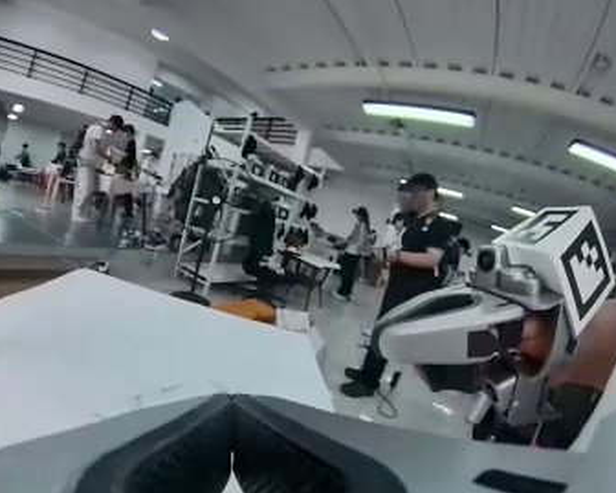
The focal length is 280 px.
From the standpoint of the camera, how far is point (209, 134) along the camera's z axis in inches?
118.72

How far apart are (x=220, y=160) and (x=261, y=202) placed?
0.80 m

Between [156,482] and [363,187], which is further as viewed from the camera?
[363,187]

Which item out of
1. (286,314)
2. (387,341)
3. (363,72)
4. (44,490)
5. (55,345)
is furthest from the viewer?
(363,72)

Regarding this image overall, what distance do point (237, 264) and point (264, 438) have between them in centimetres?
350.3

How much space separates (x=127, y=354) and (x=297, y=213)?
12.868 feet

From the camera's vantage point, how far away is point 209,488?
0.234 feet

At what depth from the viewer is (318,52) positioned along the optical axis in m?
2.76

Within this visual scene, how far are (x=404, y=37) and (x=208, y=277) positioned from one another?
121.04 inches

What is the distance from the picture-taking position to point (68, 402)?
0.24 metres

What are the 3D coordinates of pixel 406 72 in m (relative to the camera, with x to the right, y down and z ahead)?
(1.090, -1.770, 2.689)

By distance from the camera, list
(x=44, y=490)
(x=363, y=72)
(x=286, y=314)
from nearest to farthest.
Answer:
(x=44, y=490)
(x=286, y=314)
(x=363, y=72)

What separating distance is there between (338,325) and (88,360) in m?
3.15

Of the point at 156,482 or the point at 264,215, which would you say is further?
the point at 264,215

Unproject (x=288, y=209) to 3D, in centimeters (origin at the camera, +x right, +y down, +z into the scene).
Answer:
(-27.2, -54.2, 410.2)

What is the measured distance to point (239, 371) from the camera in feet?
1.66

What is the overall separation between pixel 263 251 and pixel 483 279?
3.22m

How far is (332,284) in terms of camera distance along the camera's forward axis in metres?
4.71

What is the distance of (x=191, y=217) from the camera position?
10.167ft

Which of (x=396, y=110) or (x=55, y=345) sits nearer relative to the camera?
(x=55, y=345)

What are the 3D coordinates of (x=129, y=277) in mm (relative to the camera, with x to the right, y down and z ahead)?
(-1679, 297, 2252)

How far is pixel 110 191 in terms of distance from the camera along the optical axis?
2933mm

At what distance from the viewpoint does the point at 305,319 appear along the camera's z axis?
225.2cm
